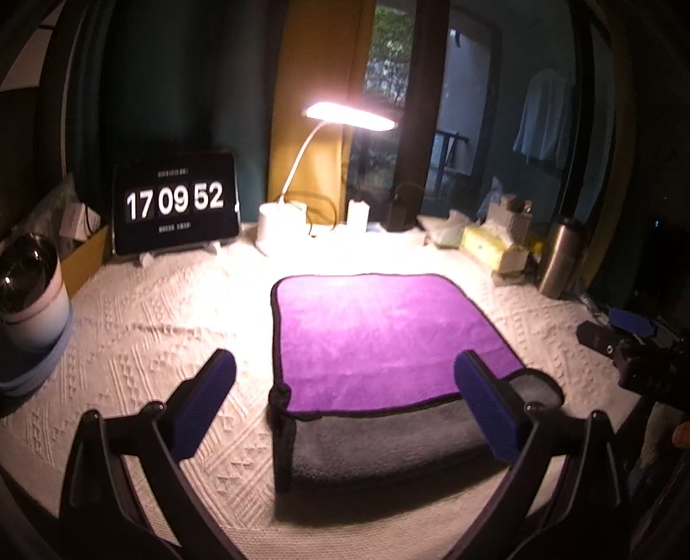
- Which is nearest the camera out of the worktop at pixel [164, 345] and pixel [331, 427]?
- Pixel [331, 427].
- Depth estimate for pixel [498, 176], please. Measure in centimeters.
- About 187.4 cm.
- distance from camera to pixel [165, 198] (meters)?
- About 0.377 m.
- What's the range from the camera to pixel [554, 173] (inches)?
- About 51.8 in.
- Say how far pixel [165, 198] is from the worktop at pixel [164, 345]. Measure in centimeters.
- About 28.4 cm.
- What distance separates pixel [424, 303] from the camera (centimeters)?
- About 36.6 cm.
